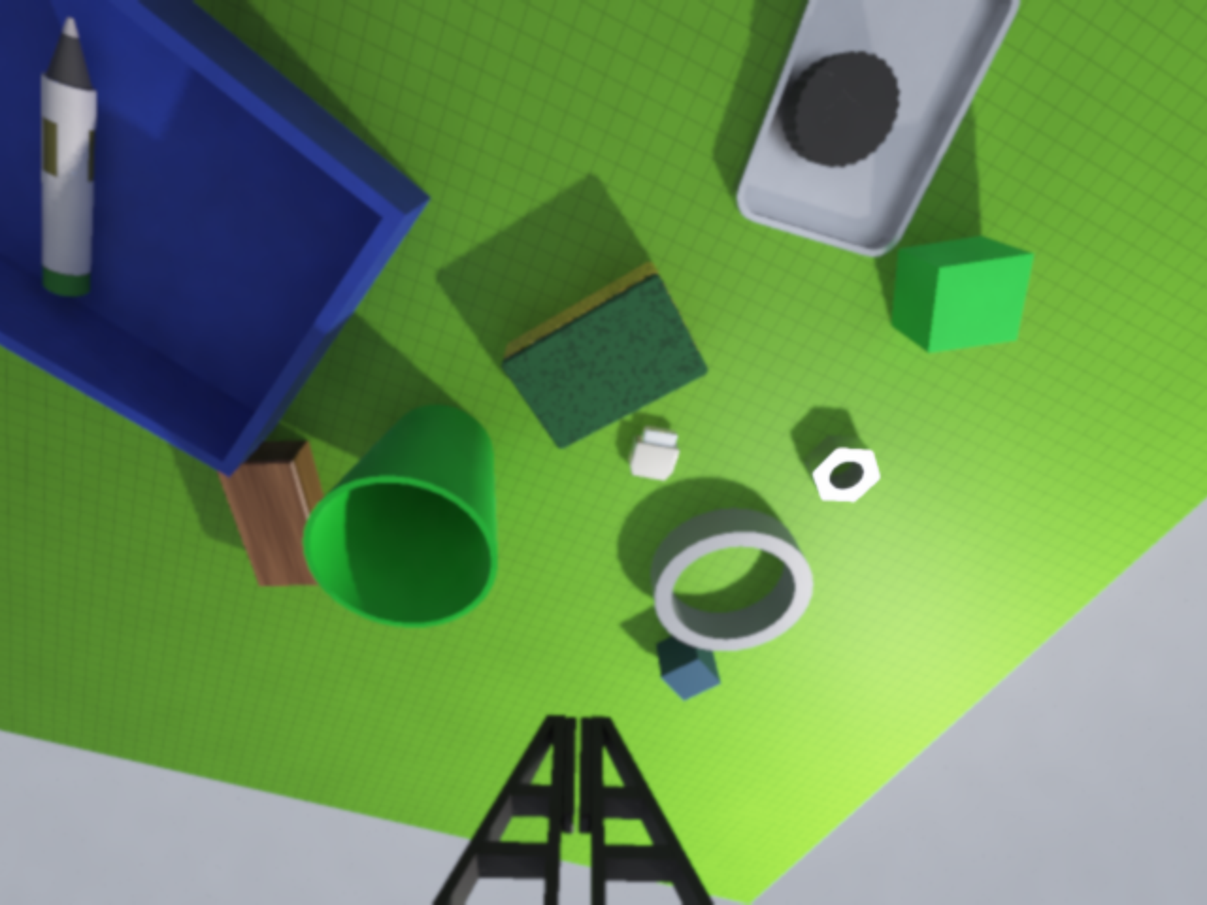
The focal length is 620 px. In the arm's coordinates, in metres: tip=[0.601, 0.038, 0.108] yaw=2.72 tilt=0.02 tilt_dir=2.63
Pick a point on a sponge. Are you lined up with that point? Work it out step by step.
Sponge: pixel (604, 357)
Spot straight below the gripper: (576, 354)
Offset right in the image ≈ 0.014 m
Offset up in the image ≈ -0.001 m
Image right, in the arm's axes = (cos(yaw), sin(yaw)) = (cos(2.72), sin(2.72)) = (-0.912, 0.409)
Image up, in the arm's axes = (-sin(yaw), cos(yaw)) = (-0.409, -0.912)
Move = offset right × image right + offset up × image up = 0.014 × (-0.912, 0.409) + (-0.001) × (-0.409, -0.912) = (-0.012, 0.007) m
New position = tip + move = (0.601, 0.038) + (-0.012, 0.007) = (0.589, 0.045) m
Length of the move = √((-0.012)² + 0.007²) = 0.014 m
Lined up (within 0.02 m)? 0.014 < 0.02, so yes
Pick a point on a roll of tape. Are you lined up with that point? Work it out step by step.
Roll of tape: pixel (745, 619)
Spot straight below the gripper: (576, 354)
Offset right in the image ≈ 0.115 m
Offset up in the image ≈ -0.192 m
Image right, in the arm's axes = (cos(yaw), sin(yaw)) = (cos(2.72), sin(2.72)) = (-0.912, 0.409)
Image up, in the arm's axes = (-sin(yaw), cos(yaw)) = (-0.409, -0.912)
Move = offset right × image right + offset up × image up = 0.115 × (-0.912, 0.409) + (-0.192) × (-0.409, -0.912) = (-0.026, 0.222) m
New position = tip + move = (0.601, 0.038) + (-0.026, 0.222) = (0.575, 0.260) m
Length of the move = √((-0.026)² + 0.222²) = 0.224 m
Lined up (within 0.02 m)? 0.224 ≥ 0.02, so no
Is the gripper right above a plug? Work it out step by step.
Plug: pixel (653, 453)
Spot straight below the gripper: (576, 354)
Offset right in the image ≈ 0.044 m
Offset up in the image ≈ -0.066 m
Image right, in the arm's axes = (cos(yaw), sin(yaw)) = (cos(2.72), sin(2.72)) = (-0.912, 0.409)
Image up, in the arm's axes = (-sin(yaw), cos(yaw)) = (-0.409, -0.912)
Move = offset right × image right + offset up × image up = 0.044 × (-0.912, 0.409) + (-0.066) × (-0.409, -0.912) = (-0.013, 0.078) m
New position = tip + move = (0.601, 0.038) + (-0.013, 0.078) = (0.588, 0.116) m
Length of the move = √((-0.013)² + 0.078²) = 0.079 m
Lined up (within 0.02 m)? 0.079 ≥ 0.02, so no
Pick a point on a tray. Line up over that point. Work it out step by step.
Tray: pixel (930, 115)
Spot straight below the gripper: (576, 354)
Offset right in the image ≈ 0.154 m
Offset up in the image ≈ 0.101 m
Image right, in the arm's axes = (cos(yaw), sin(yaw)) = (cos(2.72), sin(2.72)) = (-0.912, 0.409)
Image up, in the arm's axes = (-sin(yaw), cos(yaw)) = (-0.409, -0.912)
Move = offset right × image right + offset up × image up = 0.154 × (-0.912, 0.409) + 0.101 × (-0.409, -0.912) = (-0.182, -0.029) m
New position = tip + move = (0.601, 0.038) + (-0.182, -0.029) = (0.419, 0.009) m
Length of the move = √((-0.182)² + (-0.029)²) = 0.184 m
Lined up before moving (within 0.02 m)? 0.184 ≥ 0.02, so no
